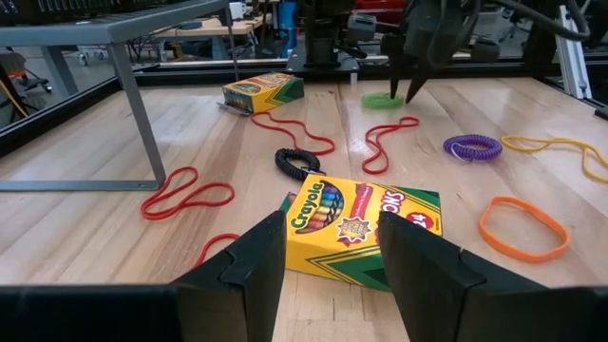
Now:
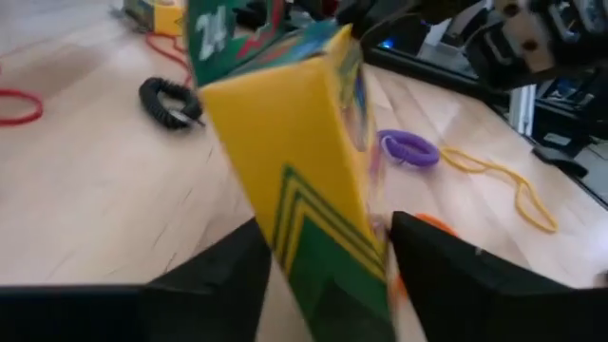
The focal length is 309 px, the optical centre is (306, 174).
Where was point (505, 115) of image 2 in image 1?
[560, 84]
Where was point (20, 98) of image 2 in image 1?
[217, 187]
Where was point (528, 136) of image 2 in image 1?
[589, 98]
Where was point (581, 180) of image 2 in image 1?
out of view
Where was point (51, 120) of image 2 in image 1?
[240, 195]
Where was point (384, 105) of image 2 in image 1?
[440, 114]
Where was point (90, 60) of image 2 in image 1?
[233, 146]
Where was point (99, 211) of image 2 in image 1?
hidden
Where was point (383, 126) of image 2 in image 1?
[447, 136]
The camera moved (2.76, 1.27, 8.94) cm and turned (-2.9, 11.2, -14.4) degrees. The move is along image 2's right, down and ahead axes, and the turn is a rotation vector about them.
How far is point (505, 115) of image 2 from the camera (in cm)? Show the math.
Same point in image 1: (560, 84)
Lens distortion: small
Corrected for the turn = (560, 84) rotated by (2.9, -11.2, 14.4) degrees = (488, 131)
Disparity in x = 488 - 505 = -17 px
Pixels from centre = 488 - 306 = 182 px
Depth = (focal length · move right - pixels from centre · move ahead) / disparity = (309 · 2.76 - 182 · 8.94) / (-17) = (852.84 - 1627.08) / (-17) = -774.24 / (-17) = 45.5 cm
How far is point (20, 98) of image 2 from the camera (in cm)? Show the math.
Same point in image 1: (217, 187)
Lens distortion: small
Corrected for the turn = (217, 187) rotated by (2.9, -11.2, 14.4) degrees = (149, 140)
Disparity in x = 149 - 20 = 129 px
Pixels from centre = 149 - 306 = -157 px
Depth = (focal length · move right - pixels from centre · move ahead) / disparity = (309 · 2.76 - (-157) · 8.94) / 129 = (852.84 - (-1403.58)) / 129 = 2256.42 / 129 = 17.5 cm
